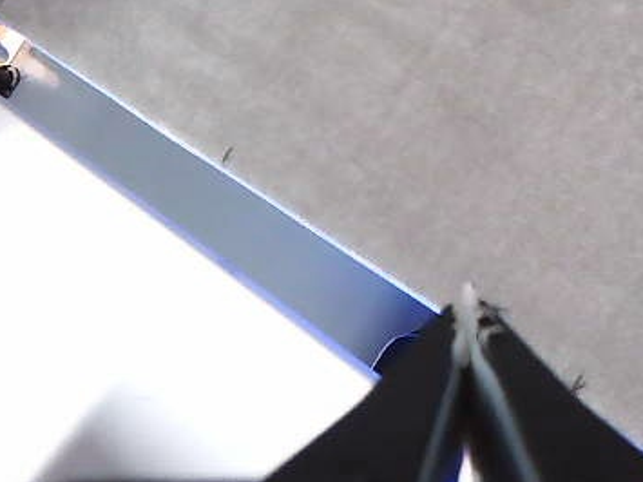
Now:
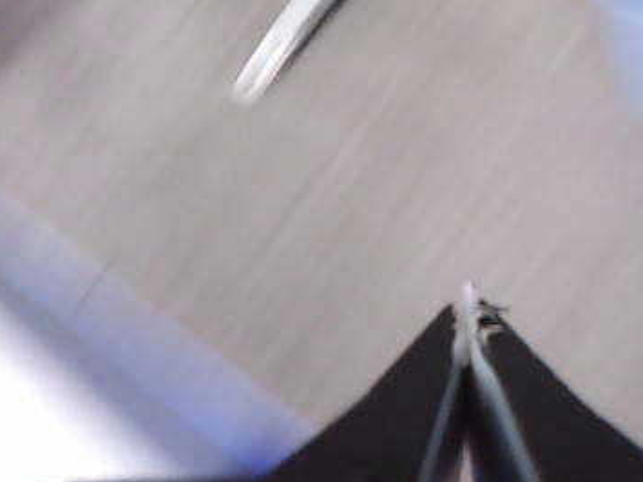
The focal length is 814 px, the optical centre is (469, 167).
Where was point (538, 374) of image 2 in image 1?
on the gripper
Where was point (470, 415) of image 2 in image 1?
on the gripper
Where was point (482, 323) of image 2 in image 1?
on the gripper
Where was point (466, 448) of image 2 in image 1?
on the gripper
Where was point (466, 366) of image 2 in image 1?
on the gripper
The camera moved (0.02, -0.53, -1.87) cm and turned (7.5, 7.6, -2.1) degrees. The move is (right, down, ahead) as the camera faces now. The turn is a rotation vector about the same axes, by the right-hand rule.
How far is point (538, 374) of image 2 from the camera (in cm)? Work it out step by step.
Match in image 1: it moves with the camera, so can't triangulate
Estimated depth ~ 10.6 cm
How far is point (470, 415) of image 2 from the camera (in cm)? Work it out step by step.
Match in image 1: it moves with the camera, so can't triangulate
Estimated depth ~ 11.6 cm
